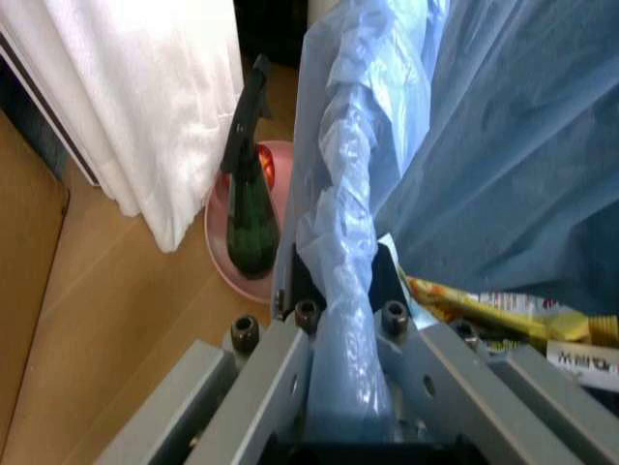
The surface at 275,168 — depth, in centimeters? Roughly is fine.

50 centimeters

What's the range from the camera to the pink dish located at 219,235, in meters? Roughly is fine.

0.46 meters

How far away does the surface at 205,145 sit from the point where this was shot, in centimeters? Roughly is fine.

43 centimeters

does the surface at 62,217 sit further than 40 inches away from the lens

nope

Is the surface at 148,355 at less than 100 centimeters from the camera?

yep

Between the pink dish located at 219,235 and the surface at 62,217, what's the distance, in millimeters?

238 millimeters

